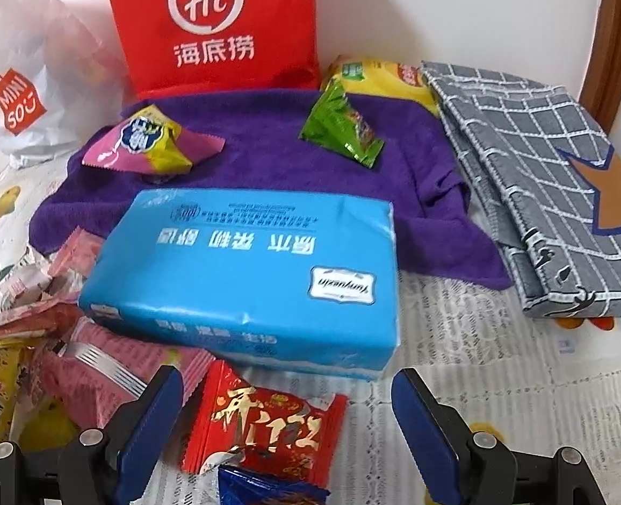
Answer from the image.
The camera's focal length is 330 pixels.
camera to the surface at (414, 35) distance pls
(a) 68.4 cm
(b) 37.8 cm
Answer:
b
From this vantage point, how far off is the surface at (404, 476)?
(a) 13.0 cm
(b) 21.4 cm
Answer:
a
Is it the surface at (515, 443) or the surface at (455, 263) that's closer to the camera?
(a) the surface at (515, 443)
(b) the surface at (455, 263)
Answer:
a
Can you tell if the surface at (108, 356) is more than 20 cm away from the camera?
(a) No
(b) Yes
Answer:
a
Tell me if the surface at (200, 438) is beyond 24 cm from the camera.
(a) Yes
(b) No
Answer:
b
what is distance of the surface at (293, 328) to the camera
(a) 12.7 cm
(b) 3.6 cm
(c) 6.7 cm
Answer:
a
